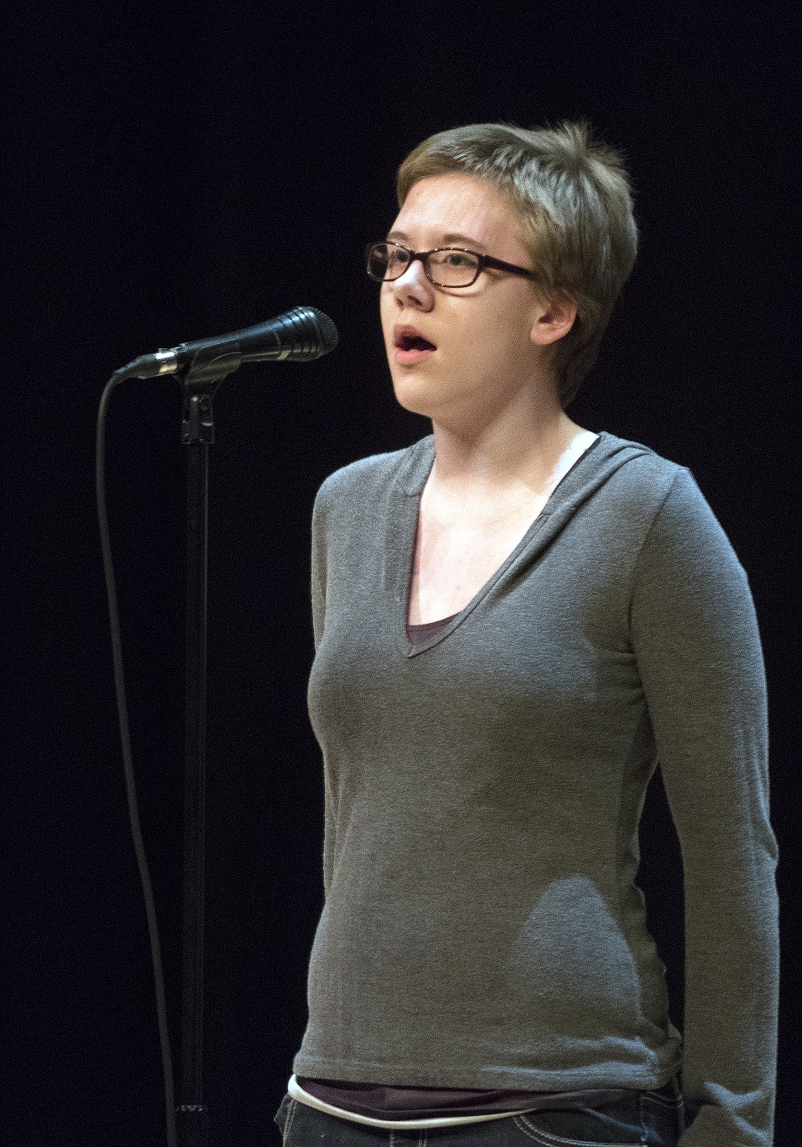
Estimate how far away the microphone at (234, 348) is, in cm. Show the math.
Edge pixels: (118, 379), (326, 314)
Actual size across the line of sight: about 18.7 cm
Size in the image = sqrt((326 - 118)^2 + (379 - 314)^2) = 218 px
Focal length: about 8390 px
Depth = focal length * actual size / size in the image = 8390 * 18.7 / 218 = 719.7 cm
